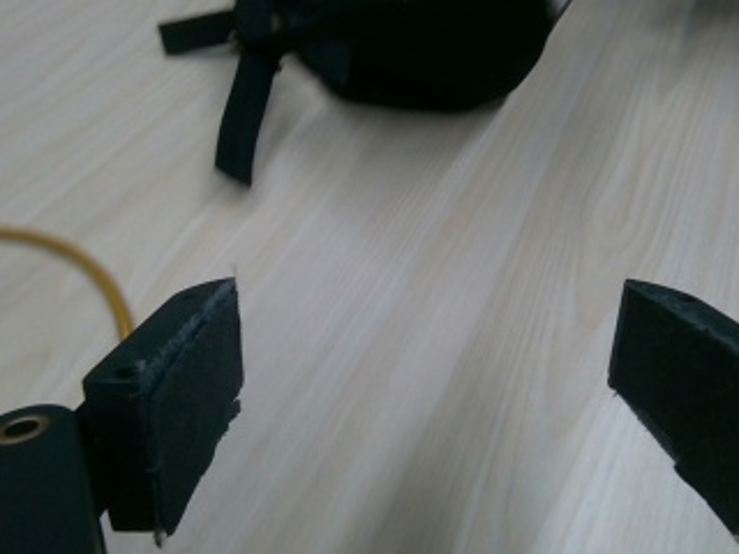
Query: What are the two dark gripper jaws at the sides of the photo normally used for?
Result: Grasping and holding objects
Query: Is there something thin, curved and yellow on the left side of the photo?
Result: Yes, a thin, curved yellow thing is on the left side.
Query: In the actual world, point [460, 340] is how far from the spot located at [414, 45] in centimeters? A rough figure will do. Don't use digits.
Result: fourteen centimetres
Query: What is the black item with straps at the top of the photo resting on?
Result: It is resting on a pale surface with a wood-grain pattern.
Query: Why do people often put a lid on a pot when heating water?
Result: A lid keeps heat in, so the water boils sooner.
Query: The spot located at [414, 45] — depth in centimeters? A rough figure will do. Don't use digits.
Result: twenty-two centimetres
